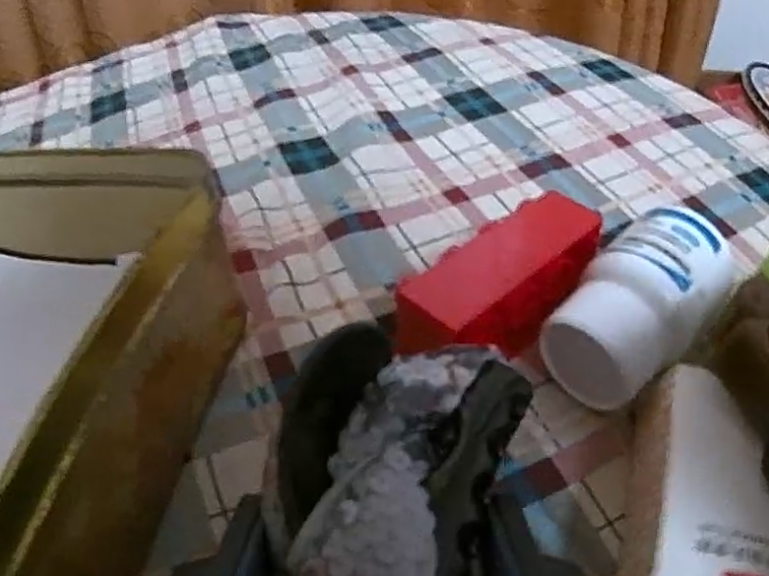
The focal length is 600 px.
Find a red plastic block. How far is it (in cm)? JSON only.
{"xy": [494, 288], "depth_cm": 14.0}
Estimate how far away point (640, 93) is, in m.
0.251
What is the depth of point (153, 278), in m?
0.121
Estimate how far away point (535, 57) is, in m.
0.275
